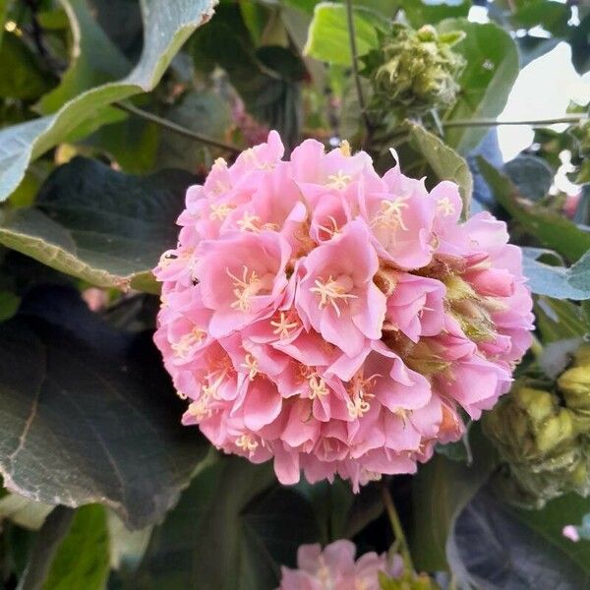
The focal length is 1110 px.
grip width for the flower center located at (333, 291): 1.3 centimeters.
the small pink flower at bottom located at (337, 568) depth: 42.5 centimeters.
estimated width of the pink flower ball located at (337, 312): 11.3 centimeters.
camera depth of the flower center located at (333, 291): 32.9 centimeters.
